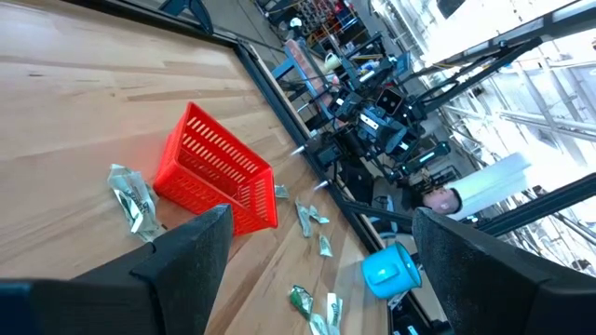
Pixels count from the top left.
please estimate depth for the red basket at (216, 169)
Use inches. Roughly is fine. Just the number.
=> 16
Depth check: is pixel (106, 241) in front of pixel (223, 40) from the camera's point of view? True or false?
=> true
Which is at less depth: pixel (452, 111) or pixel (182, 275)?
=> pixel (182, 275)
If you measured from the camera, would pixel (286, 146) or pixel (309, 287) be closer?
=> pixel (309, 287)
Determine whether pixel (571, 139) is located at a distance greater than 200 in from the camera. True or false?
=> false
